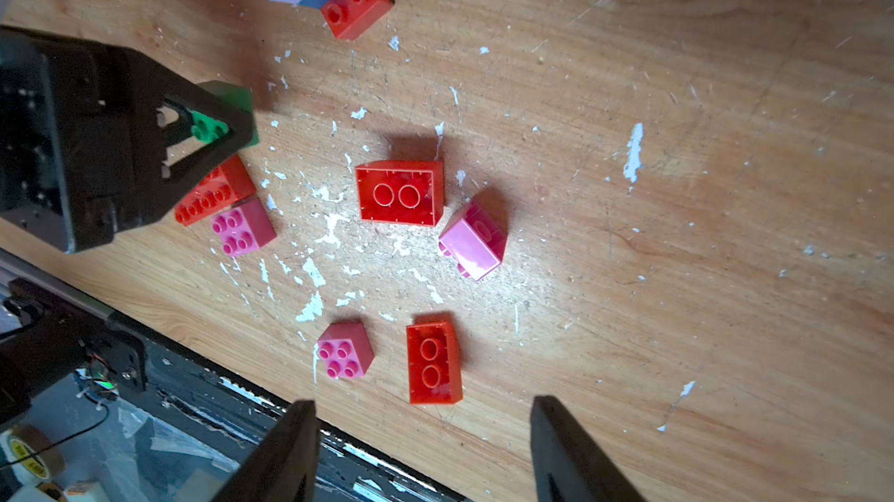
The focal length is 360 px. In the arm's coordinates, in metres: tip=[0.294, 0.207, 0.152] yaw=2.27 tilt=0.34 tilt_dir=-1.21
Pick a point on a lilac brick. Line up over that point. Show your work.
Lilac brick: pixel (472, 240)
Spot straight below the gripper: (492, 242)
Error right in the picture ≈ -0.009 m
Error up in the picture ≈ 0.001 m
Picture right, in the arm's axes = (cos(yaw), sin(yaw)) = (cos(2.27), sin(2.27)) = (-0.644, 0.765)
Picture up, in the arm's axes = (-sin(yaw), cos(yaw)) = (-0.765, -0.644)
Move = error right × picture right + error up × picture up = -0.009 × (-0.644, 0.765) + 0.001 × (-0.765, -0.644) = (0.005, -0.008) m
New position = tip + move = (0.294, 0.207) + (0.005, -0.008) = (0.299, 0.199) m
Distance to move = √(0.005² + (-0.008)²) = 0.009 m
Lined up before moving (within 0.02 m)? 0.009 < 0.02, so yes
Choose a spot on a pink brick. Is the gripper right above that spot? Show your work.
Pink brick: pixel (244, 228)
Spot straight below the gripper: (492, 242)
Error right in the picture ≈ -0.178 m
Error up in the picture ≈ -0.020 m (measured in the arm's xy plane; from this camera angle, the point appears above the landing spot)
Picture right, in the arm's axes = (cos(yaw), sin(yaw)) = (cos(2.27), sin(2.27)) = (-0.644, 0.765)
Picture up, in the arm's axes = (-sin(yaw), cos(yaw)) = (-0.765, -0.644)
Move = error right × picture right + error up × picture up = -0.178 × (-0.644, 0.765) + (-0.020) × (-0.765, -0.644) = (0.130, -0.123) m
New position = tip + move = (0.294, 0.207) + (0.130, -0.123) = (0.424, 0.084) m
Distance to move = √(0.130² + (-0.123)²) = 0.179 m
Lined up (within 0.02 m)? 0.179 ≥ 0.02, so no
